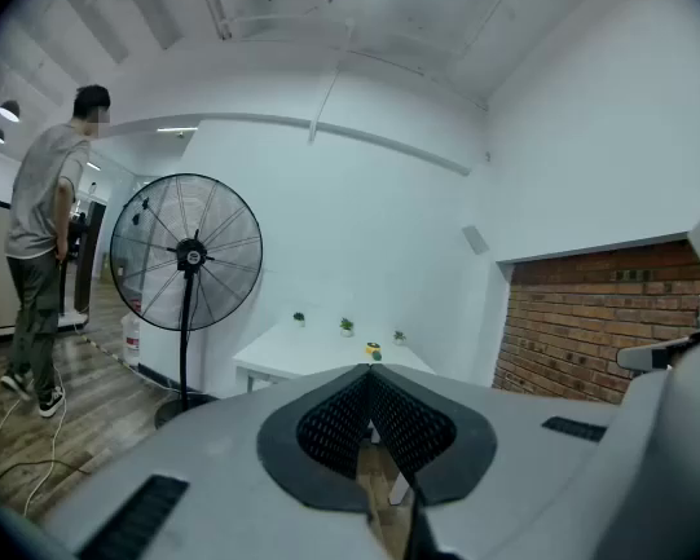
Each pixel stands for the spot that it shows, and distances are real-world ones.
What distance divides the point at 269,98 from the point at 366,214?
1160mm

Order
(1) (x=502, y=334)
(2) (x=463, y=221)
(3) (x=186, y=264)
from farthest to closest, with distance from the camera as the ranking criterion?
(2) (x=463, y=221) → (1) (x=502, y=334) → (3) (x=186, y=264)

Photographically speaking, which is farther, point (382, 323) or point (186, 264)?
point (382, 323)

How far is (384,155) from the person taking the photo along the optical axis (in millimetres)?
1182

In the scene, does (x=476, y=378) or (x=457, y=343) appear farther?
(x=457, y=343)

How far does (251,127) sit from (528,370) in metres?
2.364

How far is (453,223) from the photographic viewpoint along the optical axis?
4.007 ft

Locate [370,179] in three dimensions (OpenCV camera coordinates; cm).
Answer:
(13.0, -66.0, 117.3)

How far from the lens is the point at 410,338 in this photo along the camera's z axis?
3.856ft

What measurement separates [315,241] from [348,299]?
400 millimetres

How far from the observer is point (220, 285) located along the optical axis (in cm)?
92.3

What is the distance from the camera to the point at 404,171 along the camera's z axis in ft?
3.916

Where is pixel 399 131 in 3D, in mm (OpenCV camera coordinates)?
(334, -1050, 1134)

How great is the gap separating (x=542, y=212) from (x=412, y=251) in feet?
2.662

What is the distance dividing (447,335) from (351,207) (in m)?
1.048

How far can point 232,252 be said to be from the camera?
0.919 metres

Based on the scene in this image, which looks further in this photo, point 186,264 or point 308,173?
point 308,173

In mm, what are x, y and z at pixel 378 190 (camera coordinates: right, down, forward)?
(180, -578, 1177)

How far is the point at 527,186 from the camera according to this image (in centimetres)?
85.0

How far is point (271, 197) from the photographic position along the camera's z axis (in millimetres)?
1119

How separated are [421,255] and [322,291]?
2.161 feet

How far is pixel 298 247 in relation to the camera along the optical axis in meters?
1.132

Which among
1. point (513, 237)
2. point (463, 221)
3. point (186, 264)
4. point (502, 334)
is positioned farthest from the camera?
point (463, 221)
